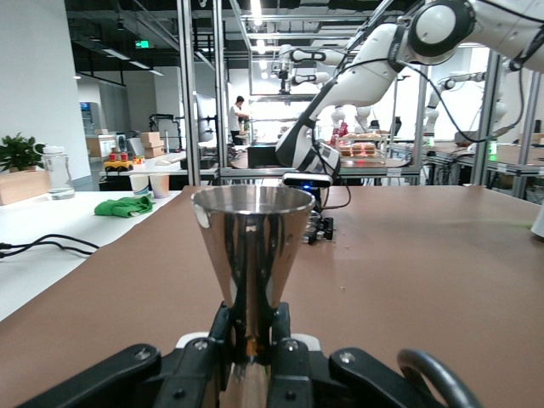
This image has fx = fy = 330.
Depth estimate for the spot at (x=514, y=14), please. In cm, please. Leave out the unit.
63.9
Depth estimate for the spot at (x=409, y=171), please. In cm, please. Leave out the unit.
193.7
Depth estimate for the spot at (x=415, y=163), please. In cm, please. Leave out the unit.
194.0
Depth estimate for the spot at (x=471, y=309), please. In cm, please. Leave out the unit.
45.3
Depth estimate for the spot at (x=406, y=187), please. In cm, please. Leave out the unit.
131.6
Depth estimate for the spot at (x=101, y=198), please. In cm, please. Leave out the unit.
123.0
